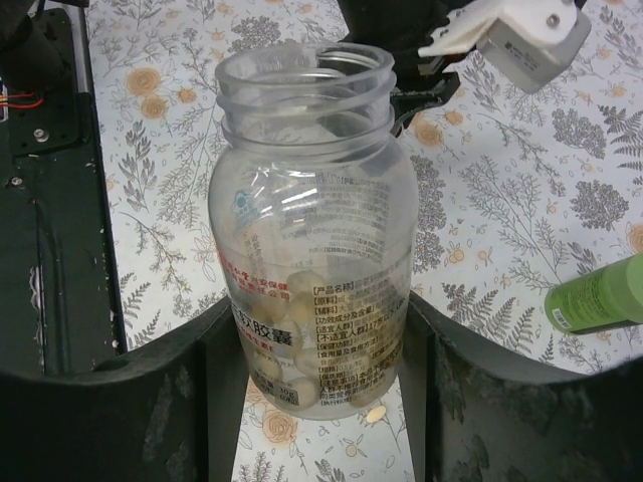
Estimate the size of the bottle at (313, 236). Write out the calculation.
Physical size ~ 9.7 cm
Opposite edges: (310, 45), (317, 419)
Size in pixels = sqrt((317 - 310)**2 + (419 - 45)**2) = 374 px
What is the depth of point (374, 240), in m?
0.082
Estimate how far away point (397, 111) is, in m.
0.271
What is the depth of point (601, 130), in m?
0.448
